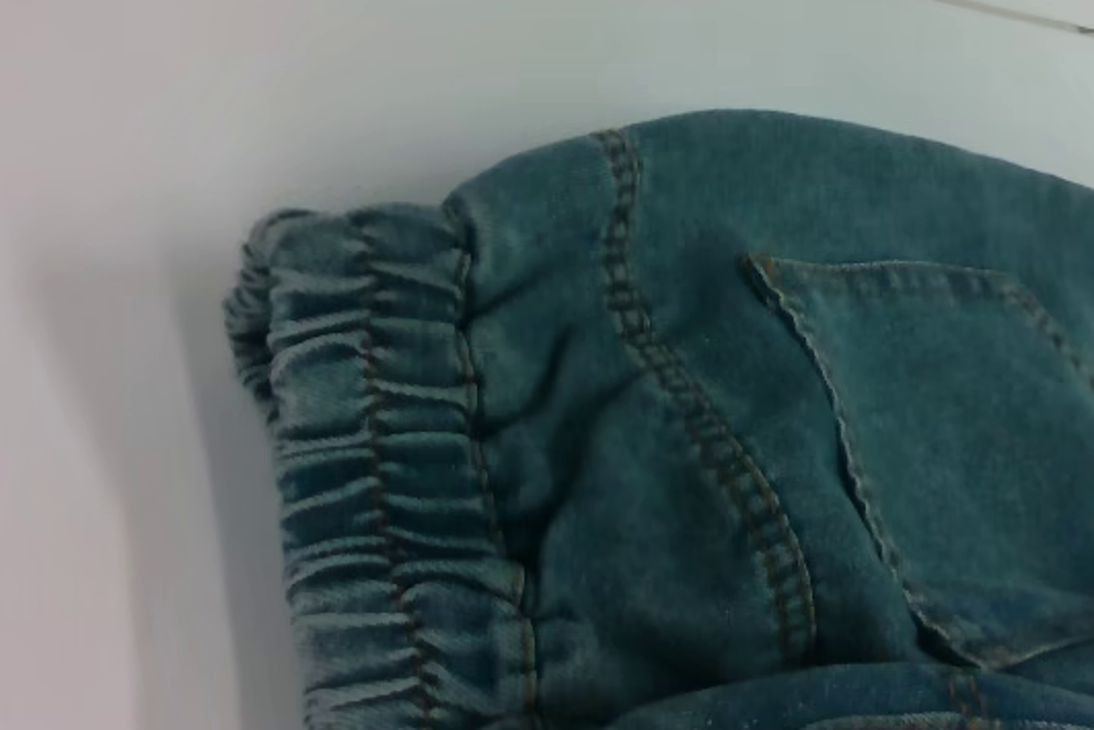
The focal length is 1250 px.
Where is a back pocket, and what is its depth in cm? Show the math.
Position in the image: (1002, 476)
Opposite edges: (910, 264), (1078, 640)
Size in the image = √((1078 - 910)² + (640 - 264)²) = 412 px
Physical size ≈ 11.0 cm
Distance = focal length · physical size / size in the image = 1250 · 11.0 / 412 = 33.4 cm
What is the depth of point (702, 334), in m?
0.295
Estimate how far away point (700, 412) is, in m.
0.280
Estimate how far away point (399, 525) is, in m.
0.234
